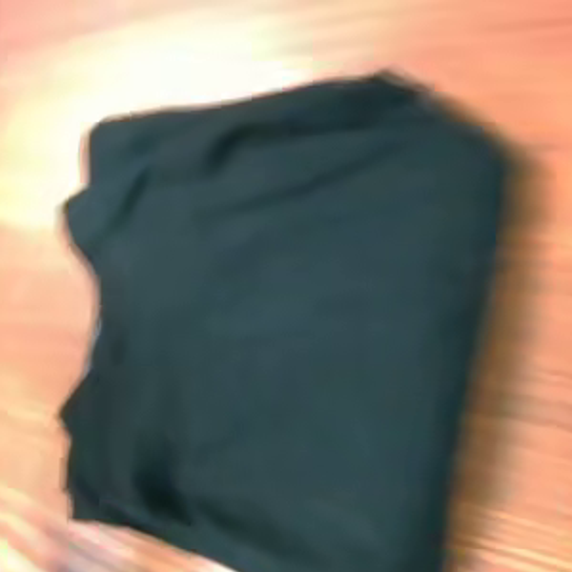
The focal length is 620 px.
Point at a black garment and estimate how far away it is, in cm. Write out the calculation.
Location: (285, 216)
Endpoints: (224, 563), (304, 89)
Size in pixels = √((304 − 224)² + (563 − 89)²) = 481 px
Physical size ≈ 26.5 cm
Depth = focal length × physical size / size in pixels = 620 × 26.5 / 481 = 34.2 cm
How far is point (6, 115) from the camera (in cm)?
48.6
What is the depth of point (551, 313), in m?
0.302
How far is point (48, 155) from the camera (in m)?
0.464
